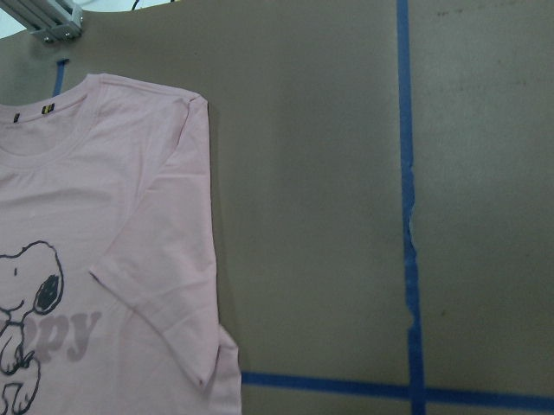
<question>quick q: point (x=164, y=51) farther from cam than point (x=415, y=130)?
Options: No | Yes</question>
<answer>Yes</answer>
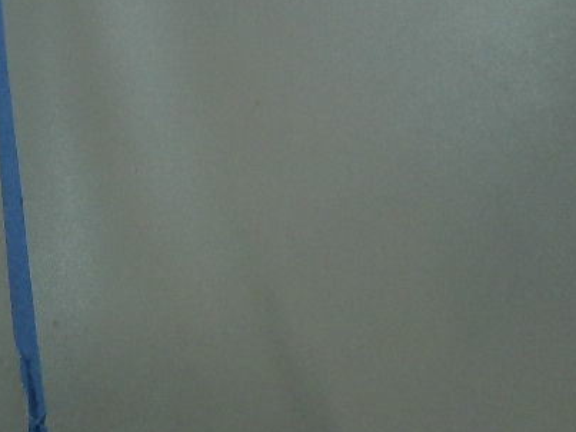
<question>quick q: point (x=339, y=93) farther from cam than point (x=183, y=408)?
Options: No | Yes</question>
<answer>Yes</answer>
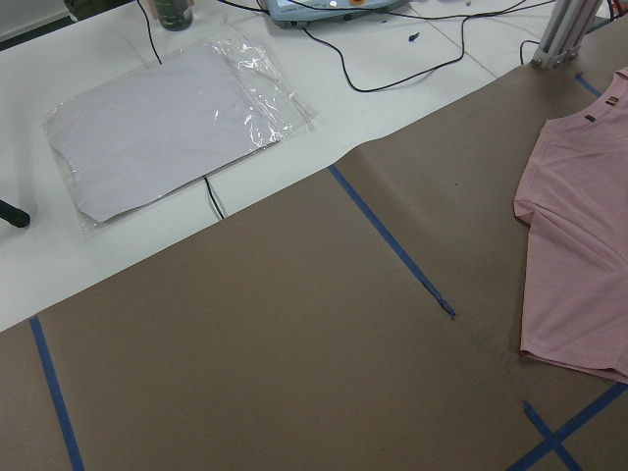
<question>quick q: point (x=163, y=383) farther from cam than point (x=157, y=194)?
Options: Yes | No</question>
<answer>No</answer>
